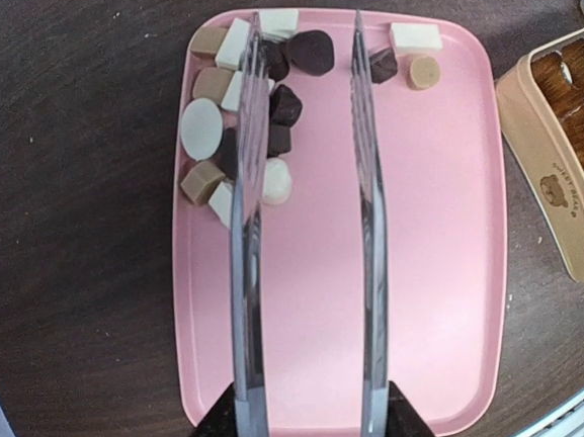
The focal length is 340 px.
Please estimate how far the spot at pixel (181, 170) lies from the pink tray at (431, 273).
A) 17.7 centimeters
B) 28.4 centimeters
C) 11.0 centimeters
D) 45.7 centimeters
A)
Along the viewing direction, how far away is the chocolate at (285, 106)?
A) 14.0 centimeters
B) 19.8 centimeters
B)
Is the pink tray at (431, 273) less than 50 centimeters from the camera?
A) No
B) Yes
B)
